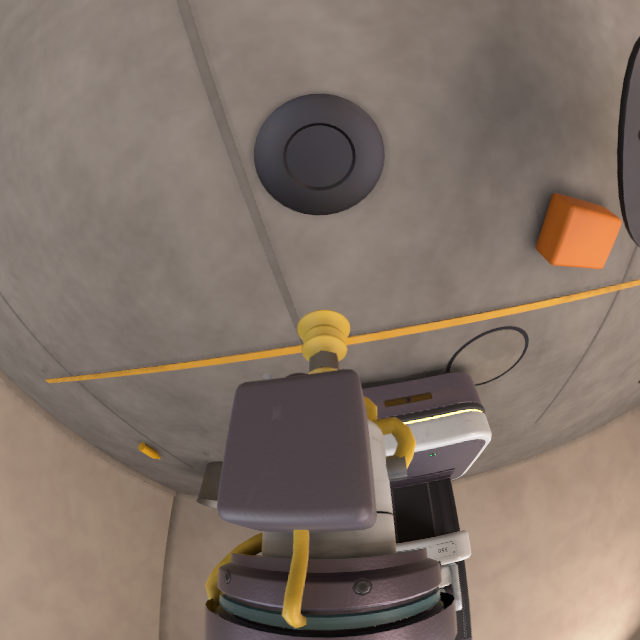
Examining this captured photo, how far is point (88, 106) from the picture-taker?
0.302 metres

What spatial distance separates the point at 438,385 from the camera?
0.775m

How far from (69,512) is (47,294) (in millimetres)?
1757

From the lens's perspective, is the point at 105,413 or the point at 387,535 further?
the point at 105,413

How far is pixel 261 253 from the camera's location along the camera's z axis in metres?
0.558

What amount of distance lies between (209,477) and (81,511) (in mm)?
1210

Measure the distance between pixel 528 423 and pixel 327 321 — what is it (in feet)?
5.743

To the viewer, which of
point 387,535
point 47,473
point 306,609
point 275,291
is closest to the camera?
point 306,609

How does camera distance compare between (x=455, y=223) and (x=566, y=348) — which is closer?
(x=455, y=223)

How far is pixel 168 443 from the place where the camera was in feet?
4.263

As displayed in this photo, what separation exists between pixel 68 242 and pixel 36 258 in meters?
0.177

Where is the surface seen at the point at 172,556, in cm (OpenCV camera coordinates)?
(-143.0, 229.3, 185.2)

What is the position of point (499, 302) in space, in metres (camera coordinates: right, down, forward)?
(0.470, -0.046, 0.651)

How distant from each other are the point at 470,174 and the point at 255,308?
0.542 m

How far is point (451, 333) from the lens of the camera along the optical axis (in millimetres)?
727

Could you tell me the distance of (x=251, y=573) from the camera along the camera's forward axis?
4.5cm

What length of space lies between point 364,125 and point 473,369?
798 millimetres

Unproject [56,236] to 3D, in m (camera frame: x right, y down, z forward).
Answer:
(-0.654, -0.207, 0.478)

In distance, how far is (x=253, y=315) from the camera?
0.673 metres

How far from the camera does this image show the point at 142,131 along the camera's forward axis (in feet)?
1.194

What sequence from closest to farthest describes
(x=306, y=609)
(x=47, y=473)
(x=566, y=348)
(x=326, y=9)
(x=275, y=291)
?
(x=306, y=609)
(x=326, y=9)
(x=275, y=291)
(x=566, y=348)
(x=47, y=473)

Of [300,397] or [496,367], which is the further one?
[496,367]

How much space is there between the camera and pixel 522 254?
54.9cm
